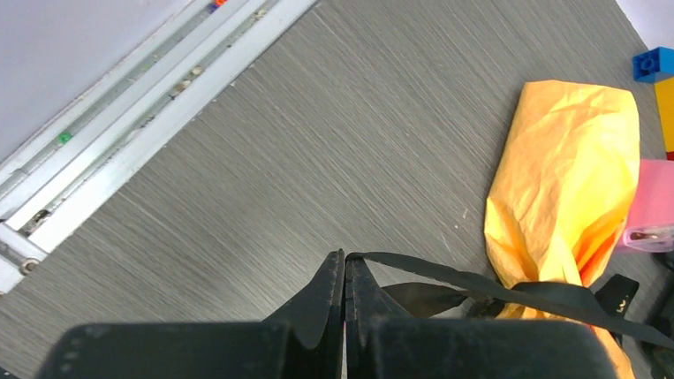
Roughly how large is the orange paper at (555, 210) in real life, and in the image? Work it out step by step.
Real size ≈ 20.0 cm
Endpoints: (533, 280), (597, 85)
Apparent size = √((597 - 533)² + (280 - 85)²) = 205 px
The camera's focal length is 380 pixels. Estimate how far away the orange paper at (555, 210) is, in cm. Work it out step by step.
Depth = focal length × real size / apparent size = 380 × 20.0 / 205 = 37.1 cm
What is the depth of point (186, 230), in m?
0.302
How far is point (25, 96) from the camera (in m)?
0.261
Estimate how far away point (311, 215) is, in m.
0.338
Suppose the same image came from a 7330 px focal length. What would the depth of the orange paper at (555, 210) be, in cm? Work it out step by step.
Depth = focal length × real size / apparent size = 7330 × 20.0 / 205 = 715.1 cm
